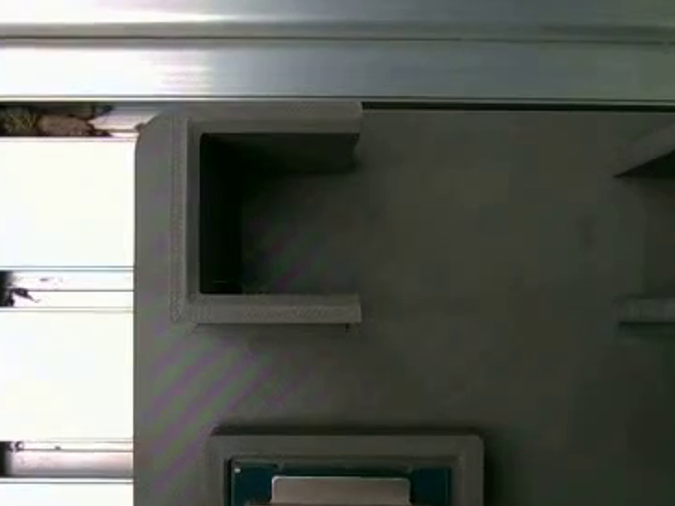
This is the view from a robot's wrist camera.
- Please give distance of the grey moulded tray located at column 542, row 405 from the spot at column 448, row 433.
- Approximately 22 mm
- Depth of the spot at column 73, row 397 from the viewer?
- Approximately 165 mm
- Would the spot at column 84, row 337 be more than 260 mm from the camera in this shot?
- No
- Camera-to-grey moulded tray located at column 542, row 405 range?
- Approximately 164 mm
